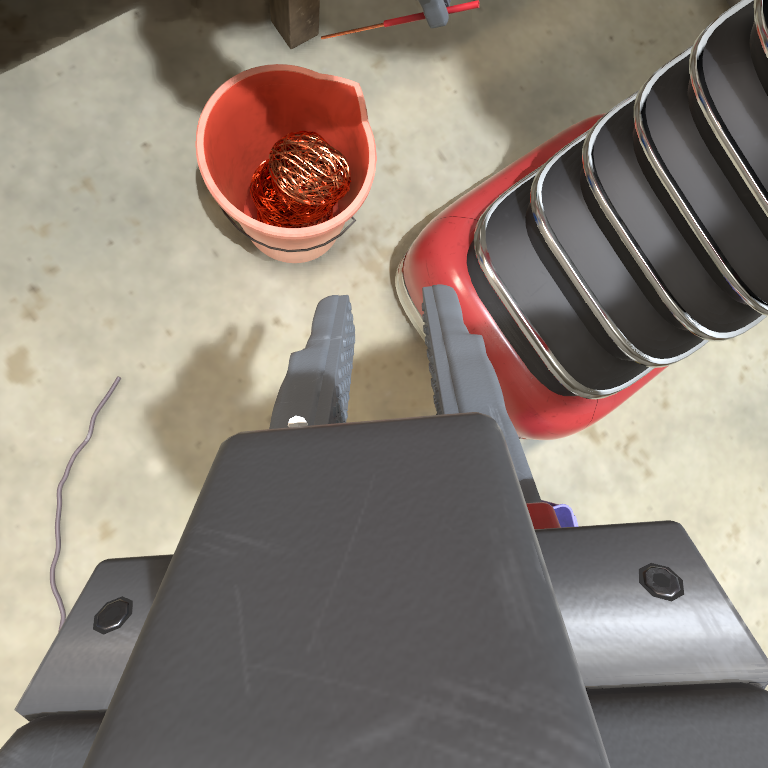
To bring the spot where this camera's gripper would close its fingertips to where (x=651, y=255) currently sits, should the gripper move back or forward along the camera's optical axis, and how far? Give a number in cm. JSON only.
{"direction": "forward", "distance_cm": 43.3}

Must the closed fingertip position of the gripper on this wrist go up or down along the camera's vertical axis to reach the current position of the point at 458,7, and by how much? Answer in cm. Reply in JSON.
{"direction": "up", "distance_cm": 31.0}

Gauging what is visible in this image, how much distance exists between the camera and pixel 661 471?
1.029 meters

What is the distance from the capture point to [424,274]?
76.7cm

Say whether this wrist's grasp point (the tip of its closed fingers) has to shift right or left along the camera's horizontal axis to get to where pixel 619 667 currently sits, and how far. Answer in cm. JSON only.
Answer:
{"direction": "right", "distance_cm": 2.3}

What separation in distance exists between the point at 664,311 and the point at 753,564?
800 mm

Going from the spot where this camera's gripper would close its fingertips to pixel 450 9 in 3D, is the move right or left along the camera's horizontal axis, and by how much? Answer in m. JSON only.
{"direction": "right", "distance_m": 0.058}

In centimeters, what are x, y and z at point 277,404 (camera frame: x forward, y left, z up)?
(11.2, 2.5, -0.5)

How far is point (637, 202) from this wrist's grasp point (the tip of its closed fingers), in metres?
0.564

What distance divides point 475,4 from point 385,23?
0.086 m

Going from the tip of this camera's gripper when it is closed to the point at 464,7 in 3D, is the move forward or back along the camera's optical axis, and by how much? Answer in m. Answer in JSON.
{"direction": "forward", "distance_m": 0.249}

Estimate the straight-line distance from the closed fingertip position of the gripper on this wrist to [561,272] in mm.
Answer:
578

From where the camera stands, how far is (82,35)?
2.890 ft

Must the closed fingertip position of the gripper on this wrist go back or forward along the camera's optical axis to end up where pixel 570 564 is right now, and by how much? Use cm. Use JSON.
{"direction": "back", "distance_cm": 10.8}

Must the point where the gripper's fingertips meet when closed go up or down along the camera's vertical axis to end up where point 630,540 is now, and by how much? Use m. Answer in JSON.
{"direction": "down", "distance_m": 0.046}

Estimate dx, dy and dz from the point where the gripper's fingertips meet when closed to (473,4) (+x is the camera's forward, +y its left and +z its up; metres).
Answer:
(0.246, -0.077, 0.308)

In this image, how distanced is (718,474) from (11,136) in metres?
1.580

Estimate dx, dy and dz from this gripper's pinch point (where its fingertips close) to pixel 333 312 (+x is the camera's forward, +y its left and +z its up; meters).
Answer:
(-0.017, 0.017, -0.003)

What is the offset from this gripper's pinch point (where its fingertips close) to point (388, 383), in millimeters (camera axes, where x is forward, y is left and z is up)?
(773, -8, -25)

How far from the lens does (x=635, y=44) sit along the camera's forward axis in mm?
1081
